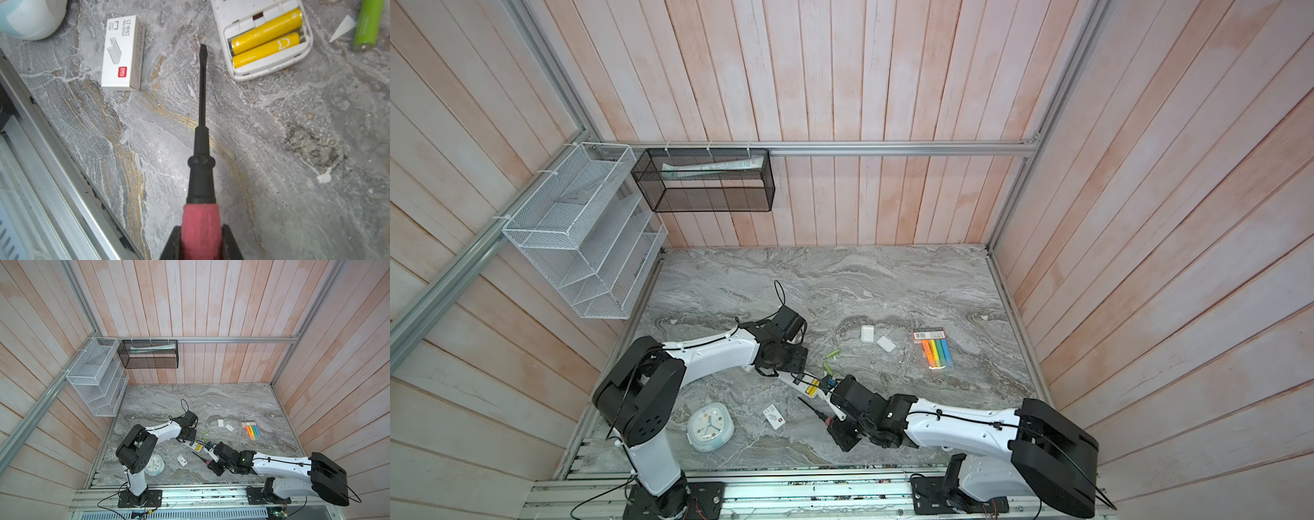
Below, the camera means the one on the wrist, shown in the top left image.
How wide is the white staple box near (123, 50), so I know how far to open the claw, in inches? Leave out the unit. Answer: 1.3
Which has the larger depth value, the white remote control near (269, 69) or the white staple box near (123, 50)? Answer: white staple box
